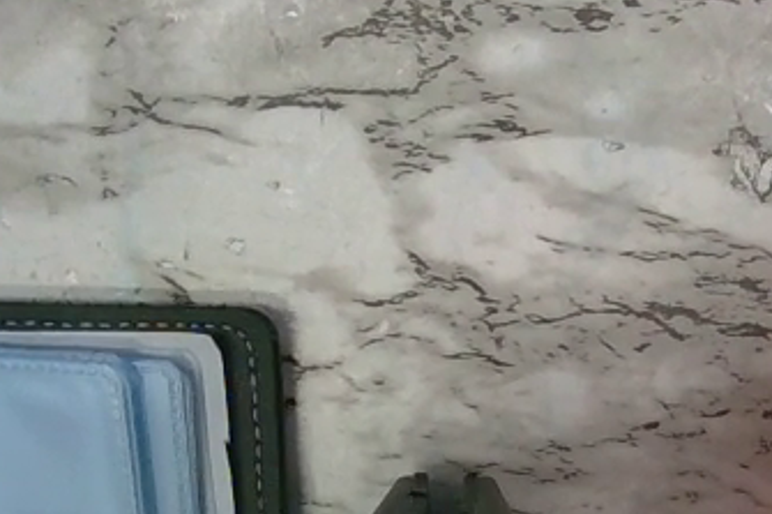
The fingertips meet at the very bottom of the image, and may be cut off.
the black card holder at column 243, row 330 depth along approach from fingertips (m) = 0.017
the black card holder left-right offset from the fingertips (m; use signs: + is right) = -0.033
